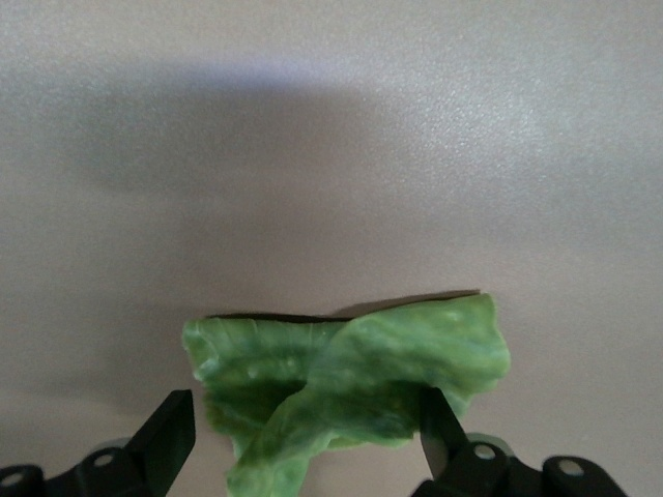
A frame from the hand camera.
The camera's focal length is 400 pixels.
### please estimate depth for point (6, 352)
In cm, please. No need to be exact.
about 15cm

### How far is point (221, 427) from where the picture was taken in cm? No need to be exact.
about 15cm

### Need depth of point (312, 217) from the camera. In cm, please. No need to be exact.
about 14cm

